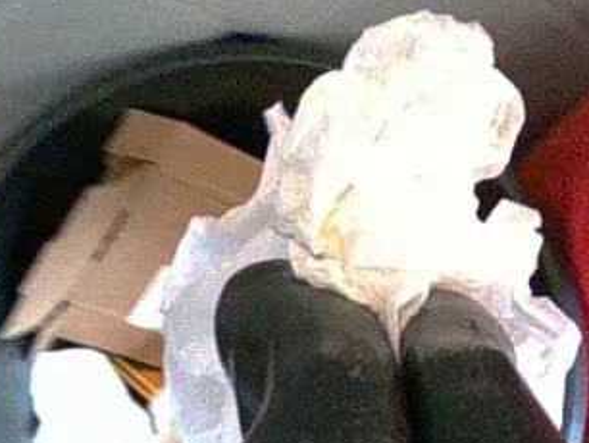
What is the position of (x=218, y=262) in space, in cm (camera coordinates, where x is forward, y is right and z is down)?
(11.8, -1.1, 0.6)

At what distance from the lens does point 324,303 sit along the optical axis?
7.9cm

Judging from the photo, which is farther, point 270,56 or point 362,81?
point 270,56

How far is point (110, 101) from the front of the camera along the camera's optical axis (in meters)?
0.363

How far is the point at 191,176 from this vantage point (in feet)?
1.365

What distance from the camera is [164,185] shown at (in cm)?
41.3

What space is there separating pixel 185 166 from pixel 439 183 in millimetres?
323

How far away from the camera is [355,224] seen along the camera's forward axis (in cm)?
9.1

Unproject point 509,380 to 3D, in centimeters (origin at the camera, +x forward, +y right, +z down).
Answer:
(6.6, 1.9, 1.4)

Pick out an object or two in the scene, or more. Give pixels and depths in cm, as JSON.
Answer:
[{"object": "crumpled paper wad", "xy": [393, 156], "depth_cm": 9.5}]

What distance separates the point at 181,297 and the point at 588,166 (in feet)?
0.969

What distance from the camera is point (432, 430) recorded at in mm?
61

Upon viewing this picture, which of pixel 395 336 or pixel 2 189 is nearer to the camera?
pixel 395 336

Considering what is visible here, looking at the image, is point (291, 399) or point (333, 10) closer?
point (291, 399)

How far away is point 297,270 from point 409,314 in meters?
0.013

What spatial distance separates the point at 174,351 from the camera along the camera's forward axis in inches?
5.33

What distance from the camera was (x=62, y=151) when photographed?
36.5cm

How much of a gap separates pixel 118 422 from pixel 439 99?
0.384 meters
